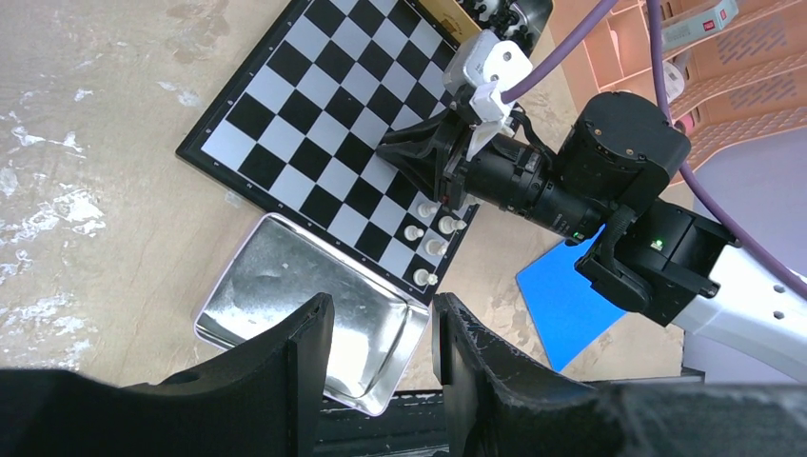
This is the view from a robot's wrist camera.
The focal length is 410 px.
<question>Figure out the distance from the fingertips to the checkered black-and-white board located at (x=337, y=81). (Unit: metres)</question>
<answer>About 0.306 m.</answer>
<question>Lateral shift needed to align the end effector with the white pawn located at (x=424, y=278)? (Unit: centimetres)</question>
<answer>Right: 2.4 cm.</answer>
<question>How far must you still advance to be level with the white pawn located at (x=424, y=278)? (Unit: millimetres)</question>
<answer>About 177 mm.</answer>
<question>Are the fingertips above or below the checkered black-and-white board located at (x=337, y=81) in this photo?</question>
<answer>Below.</answer>
